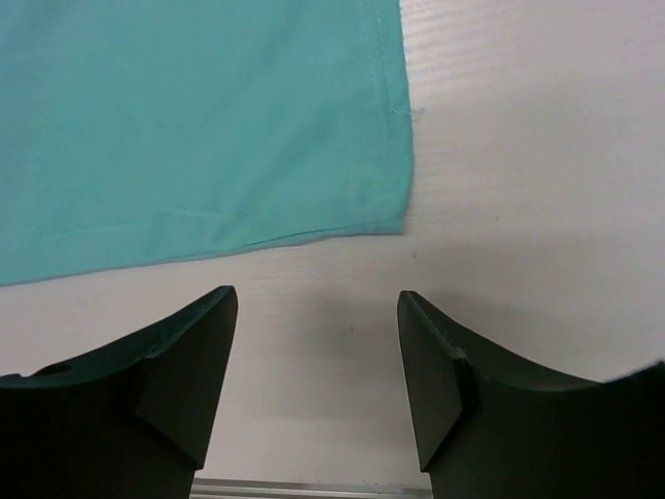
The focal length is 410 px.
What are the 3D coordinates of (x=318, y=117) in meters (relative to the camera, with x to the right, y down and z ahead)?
(-0.007, -0.064, 0.190)

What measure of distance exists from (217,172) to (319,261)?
0.068 metres

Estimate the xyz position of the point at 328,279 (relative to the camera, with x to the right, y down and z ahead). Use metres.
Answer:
(-0.002, 0.012, 0.208)

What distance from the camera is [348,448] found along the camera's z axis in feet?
0.752

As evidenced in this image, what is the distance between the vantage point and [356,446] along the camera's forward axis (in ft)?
0.747

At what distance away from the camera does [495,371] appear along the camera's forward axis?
0.076 m

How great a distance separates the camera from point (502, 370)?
7.6cm

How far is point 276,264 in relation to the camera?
0.211 meters

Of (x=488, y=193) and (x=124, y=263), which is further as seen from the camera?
(x=124, y=263)

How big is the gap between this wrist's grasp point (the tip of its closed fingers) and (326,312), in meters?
0.064

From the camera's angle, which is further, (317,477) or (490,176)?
(317,477)

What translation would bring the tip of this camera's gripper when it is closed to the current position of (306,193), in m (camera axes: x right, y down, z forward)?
(-0.007, -0.047, 0.050)

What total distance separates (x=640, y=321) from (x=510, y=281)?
0.061m

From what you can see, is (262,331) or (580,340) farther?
(262,331)

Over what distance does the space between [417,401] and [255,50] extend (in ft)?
0.545

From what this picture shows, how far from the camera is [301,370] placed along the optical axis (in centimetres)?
22.3

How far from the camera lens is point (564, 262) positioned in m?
0.185

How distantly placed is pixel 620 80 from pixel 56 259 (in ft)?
0.976

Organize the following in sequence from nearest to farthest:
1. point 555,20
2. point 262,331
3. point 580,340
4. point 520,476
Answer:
1. point 520,476
2. point 555,20
3. point 580,340
4. point 262,331

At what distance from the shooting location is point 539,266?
0.615 feet

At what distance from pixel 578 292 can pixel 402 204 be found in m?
0.091

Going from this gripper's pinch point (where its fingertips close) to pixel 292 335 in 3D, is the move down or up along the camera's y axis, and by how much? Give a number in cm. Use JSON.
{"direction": "down", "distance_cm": 2.6}

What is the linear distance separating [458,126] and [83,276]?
0.720 ft

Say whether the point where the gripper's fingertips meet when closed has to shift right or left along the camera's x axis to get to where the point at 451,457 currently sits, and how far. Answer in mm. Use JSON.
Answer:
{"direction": "right", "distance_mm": 32}

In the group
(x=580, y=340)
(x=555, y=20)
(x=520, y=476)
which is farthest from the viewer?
(x=580, y=340)

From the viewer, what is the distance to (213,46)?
0.191 m

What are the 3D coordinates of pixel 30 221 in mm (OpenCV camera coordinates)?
(-175, -20, 233)
